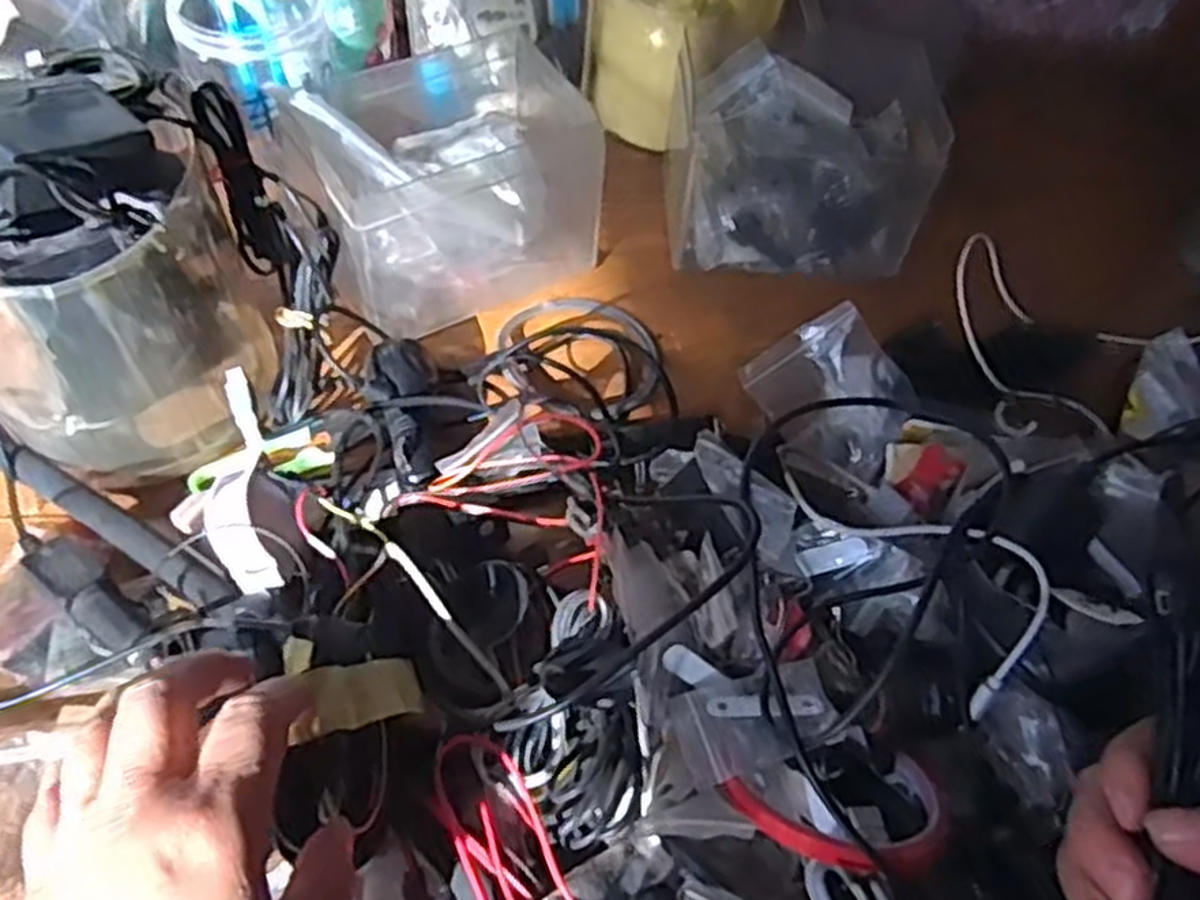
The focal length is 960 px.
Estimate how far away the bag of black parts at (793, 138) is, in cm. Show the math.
Edge pixels: (668, 153), (949, 153)
Actual span ≈ 16.0 cm
Apparent span = 949 - 668 = 281 px
Depth = focal length · actual span / apparent span = 960 · 16.0 / 281 = 54.7 cm
